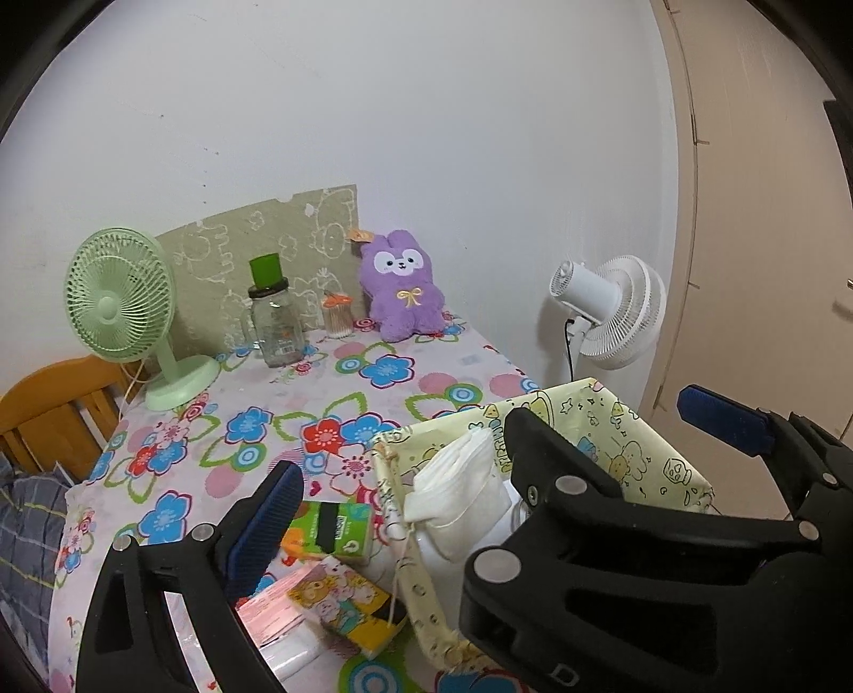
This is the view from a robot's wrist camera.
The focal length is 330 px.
If the wrist turned the camera away from the jar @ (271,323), would it be turning left or right?
Right.
If I add a logo on one half, which half keeps it off the jar, left or right?
Right.
